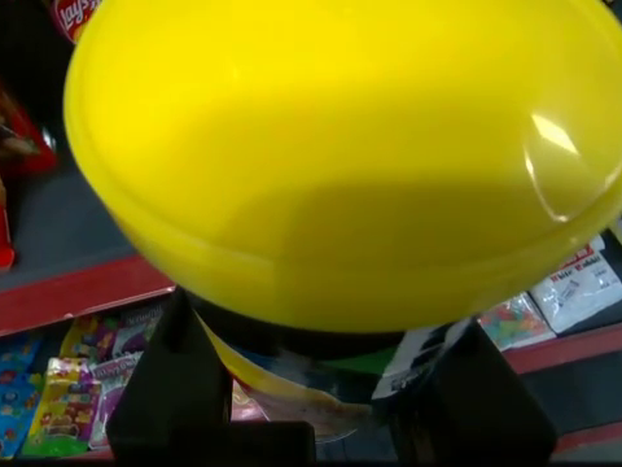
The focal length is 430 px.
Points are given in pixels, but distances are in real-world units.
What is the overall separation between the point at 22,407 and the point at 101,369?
0.168 meters

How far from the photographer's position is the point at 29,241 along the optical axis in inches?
14.20

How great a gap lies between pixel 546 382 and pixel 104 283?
0.999 metres

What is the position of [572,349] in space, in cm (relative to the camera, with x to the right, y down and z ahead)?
(39.1, 17.6, 66.3)

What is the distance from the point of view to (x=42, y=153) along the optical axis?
0.443 meters

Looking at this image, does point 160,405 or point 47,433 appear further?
point 47,433

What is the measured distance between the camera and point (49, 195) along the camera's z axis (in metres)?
0.406

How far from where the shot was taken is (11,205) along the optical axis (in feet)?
1.335

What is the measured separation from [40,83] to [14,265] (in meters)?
0.235

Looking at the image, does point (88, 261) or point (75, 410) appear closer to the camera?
point (88, 261)

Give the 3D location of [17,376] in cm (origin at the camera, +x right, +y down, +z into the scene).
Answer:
(-53.8, 26.3, 71.8)

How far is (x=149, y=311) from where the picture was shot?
0.778m

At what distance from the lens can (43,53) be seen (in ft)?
1.469

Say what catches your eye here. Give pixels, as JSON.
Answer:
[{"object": "held can", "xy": [366, 157]}]

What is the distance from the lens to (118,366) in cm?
67.6

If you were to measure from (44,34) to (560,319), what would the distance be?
0.784 meters

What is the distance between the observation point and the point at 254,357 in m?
0.062
